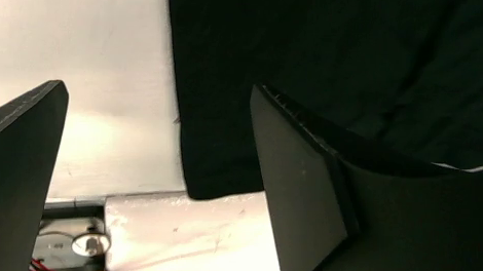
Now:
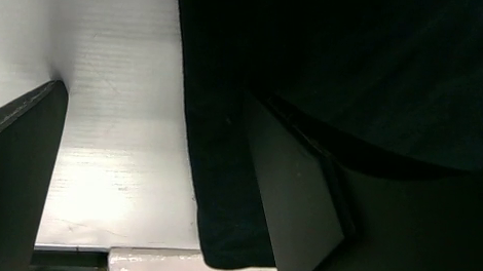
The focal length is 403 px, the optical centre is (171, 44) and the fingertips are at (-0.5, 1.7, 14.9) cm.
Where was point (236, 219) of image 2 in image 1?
[214, 135]
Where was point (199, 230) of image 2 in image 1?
[183, 159]
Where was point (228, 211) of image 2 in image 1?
[206, 125]
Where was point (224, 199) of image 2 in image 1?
[204, 109]
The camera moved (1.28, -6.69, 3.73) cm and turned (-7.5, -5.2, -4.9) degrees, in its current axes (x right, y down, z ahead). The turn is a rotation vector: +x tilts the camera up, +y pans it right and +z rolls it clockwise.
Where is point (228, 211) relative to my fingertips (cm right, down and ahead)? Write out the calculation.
Same point in image 1: (206, 125)
Lens distortion: small
Without the rotation = (206, 125) rotated by (7.5, 5.2, 4.9) degrees = (237, 76)
Shift in y = 76 − 211 = -135 px
Pixels from centre = 76 − 44 = 32 px
Depth = (focal length × move down − pixels from centre × move ahead) ÷ shift = (403 × (-6.69) − 32 × 3.73) ÷ (-135) = (-2696.07 − 119.36) ÷ (-135) = -2815.43 ÷ (-135) = 20.9 cm
Right of the camera = (x − centre x) × depth ÷ focal length = (228 − 171) × 20.9 ÷ 403 = 3.0 cm
Down from the camera = (y − centre y) × depth ÷ focal length = (211 − 44) × 20.9 ÷ 403 = 8.7 cm
From the fingertips = (right, down, depth) − fingertips = (3.0, 8.7, 20.9) − (-0.5, 1.7, 14.9) = (3.5, 7.0, 6.0) cm
If I closed now, would that point be between the fingertips? no
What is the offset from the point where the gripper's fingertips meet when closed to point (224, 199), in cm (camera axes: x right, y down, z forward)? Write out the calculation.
Same point in image 1: (204, 109)
Lens distortion: small
Without the rotation = (204, 109) rotated by (7.5, 5.2, 4.9) degrees = (237, 60)
Shift in y = 60 − 199 = -139 px
Pixels from centre = 60 − 44 = 16 px
Depth = (focal length × move down − pixels from centre × move ahead) ÷ shift = (403 × (-6.69) − 16 × 3.73) ÷ (-139) = (-2696.07 − 59.68) ÷ (-139) = -2755.75 ÷ (-139) = 19.8 cm
Right of the camera = (x − centre x) × depth ÷ focal length = (224 − 171) × 19.8 ÷ 403 = 2.6 cm
Down from the camera = (y − centre y) × depth ÷ focal length = (199 − 44) × 19.8 ÷ 403 = 7.6 cm
From the fingertips = (right, down, depth) − fingertips = (2.6, 7.6, 19.8) − (-0.5, 1.7, 14.9) = (3.1, 5.9, 4.9) cm
If I closed now, would that point be between the fingertips? no
